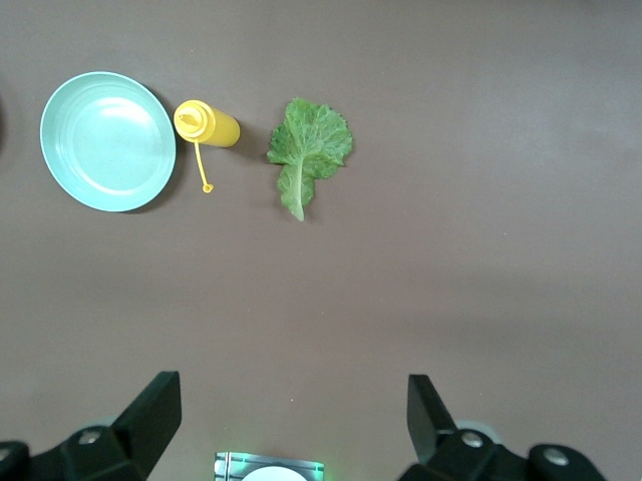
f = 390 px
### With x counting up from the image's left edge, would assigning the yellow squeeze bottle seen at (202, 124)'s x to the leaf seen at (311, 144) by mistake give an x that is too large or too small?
too small

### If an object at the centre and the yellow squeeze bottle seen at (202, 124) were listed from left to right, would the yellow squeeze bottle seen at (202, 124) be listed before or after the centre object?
before

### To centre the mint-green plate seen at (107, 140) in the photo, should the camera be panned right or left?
left

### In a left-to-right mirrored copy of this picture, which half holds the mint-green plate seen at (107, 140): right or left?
right

